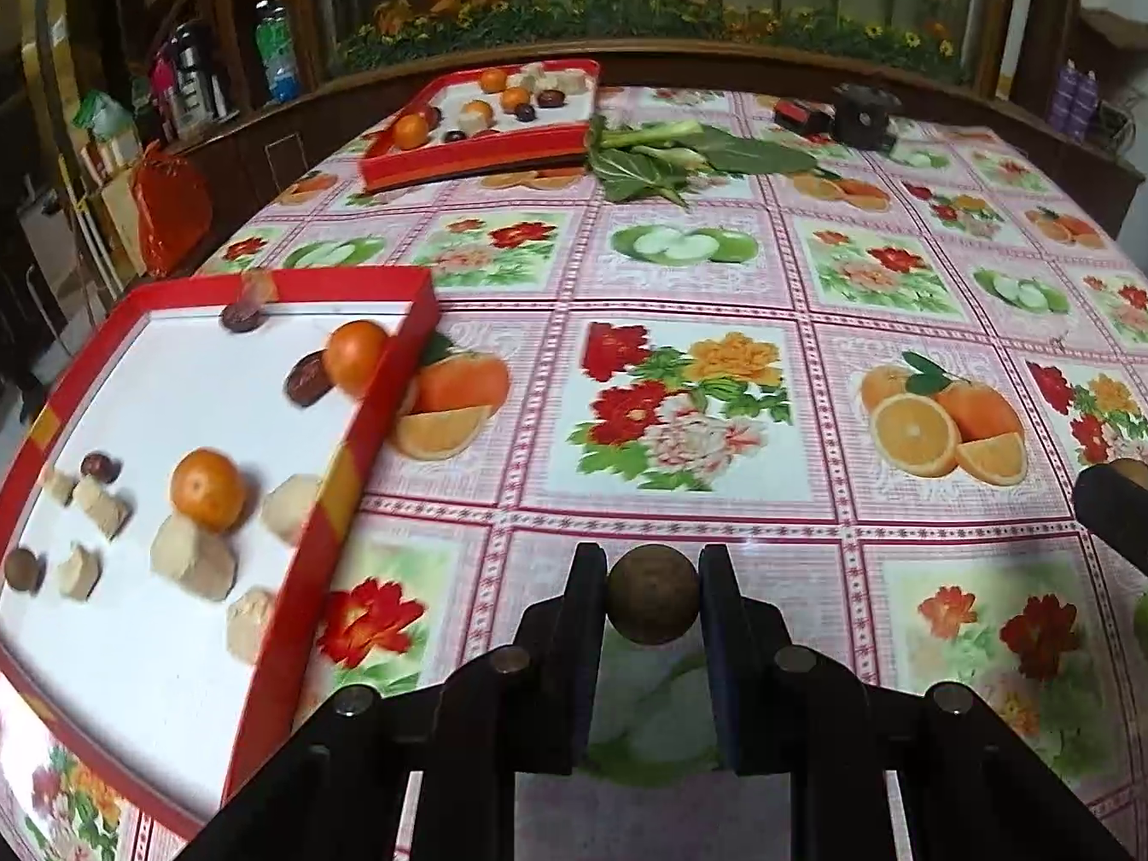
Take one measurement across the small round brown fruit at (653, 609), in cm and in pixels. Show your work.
True span ≈ 2.3 cm
Endpoints: (653, 543), (653, 645)
Span in the image = 645 − 543 = 102 px
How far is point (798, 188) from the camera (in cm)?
36.7
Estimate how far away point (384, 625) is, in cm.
14.8
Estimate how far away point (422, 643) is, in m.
0.146
